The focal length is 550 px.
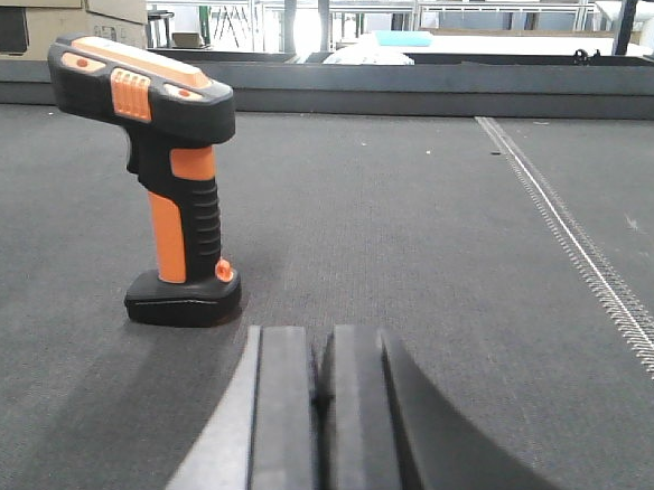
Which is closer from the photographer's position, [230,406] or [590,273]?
[230,406]

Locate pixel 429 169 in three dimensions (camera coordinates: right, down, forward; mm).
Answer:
(123, -92, 674)

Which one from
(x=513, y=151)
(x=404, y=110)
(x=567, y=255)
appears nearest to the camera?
(x=567, y=255)

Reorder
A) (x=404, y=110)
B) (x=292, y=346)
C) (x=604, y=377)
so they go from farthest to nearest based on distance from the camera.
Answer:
(x=404, y=110)
(x=604, y=377)
(x=292, y=346)

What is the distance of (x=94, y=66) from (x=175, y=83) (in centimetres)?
4.4

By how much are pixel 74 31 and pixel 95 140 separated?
10.75 inches

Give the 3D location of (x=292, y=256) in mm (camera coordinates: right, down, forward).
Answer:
(-29, 10, 473)

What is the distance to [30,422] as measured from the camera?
301 millimetres

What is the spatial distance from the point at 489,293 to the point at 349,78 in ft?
1.862

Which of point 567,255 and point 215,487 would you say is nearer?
point 215,487

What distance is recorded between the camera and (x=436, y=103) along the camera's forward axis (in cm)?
90.0

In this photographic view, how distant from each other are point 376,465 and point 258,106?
2.937 feet

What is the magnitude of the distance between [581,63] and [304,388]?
177.1 cm

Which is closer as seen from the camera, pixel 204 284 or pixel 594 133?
pixel 204 284

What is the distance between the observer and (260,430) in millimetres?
84

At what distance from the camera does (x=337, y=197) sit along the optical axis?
596 millimetres

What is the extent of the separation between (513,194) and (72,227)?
44.8 cm

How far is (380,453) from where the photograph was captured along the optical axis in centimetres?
8.0

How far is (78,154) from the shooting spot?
0.713m

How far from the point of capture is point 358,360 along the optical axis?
0.099m

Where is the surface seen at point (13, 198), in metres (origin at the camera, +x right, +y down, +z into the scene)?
(-0.328, -0.049, 0.582)

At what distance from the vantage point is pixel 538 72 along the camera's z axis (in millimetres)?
865

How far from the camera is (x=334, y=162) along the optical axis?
2.291ft
